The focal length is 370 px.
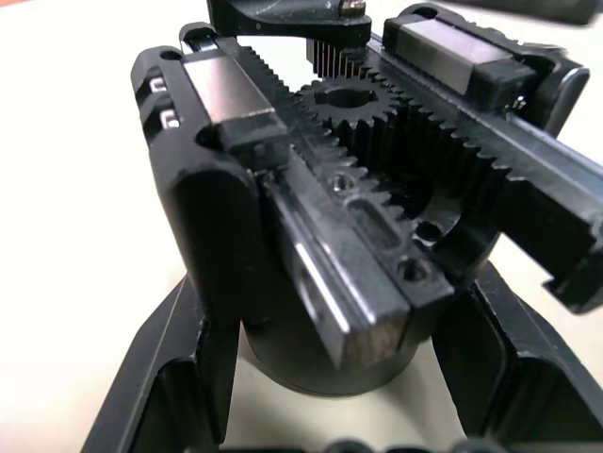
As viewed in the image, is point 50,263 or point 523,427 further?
point 50,263

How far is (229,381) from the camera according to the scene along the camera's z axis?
0.073m

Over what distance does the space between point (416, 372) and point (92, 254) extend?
0.326ft

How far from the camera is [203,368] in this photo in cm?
6.1

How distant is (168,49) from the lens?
0.067 meters

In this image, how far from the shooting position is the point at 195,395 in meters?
0.062

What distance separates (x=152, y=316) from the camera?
2.62 inches

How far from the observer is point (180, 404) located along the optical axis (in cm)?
6.1

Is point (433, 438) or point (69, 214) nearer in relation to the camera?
point (433, 438)

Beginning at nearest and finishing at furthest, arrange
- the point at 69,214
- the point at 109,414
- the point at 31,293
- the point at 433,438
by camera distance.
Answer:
the point at 109,414
the point at 433,438
the point at 31,293
the point at 69,214

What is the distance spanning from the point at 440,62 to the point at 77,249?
0.371 feet

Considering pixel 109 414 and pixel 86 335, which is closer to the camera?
pixel 109 414

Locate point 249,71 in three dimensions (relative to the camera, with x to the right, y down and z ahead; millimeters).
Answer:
(-9, -27, 66)

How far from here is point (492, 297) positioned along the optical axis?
6.6 cm

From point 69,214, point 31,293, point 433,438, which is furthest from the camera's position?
point 69,214

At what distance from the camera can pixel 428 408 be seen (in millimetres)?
85

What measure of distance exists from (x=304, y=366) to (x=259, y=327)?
0.51 inches

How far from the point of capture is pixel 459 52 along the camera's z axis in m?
0.059

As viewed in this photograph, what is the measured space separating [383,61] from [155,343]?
64 millimetres

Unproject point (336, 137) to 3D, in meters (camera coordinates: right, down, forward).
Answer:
(0.006, -0.014, 0.060)

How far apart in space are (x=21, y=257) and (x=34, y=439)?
0.058 m

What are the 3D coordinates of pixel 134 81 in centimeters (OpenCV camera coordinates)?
(-3.0, -2.5, 6.6)

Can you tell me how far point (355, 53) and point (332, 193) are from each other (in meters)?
0.035
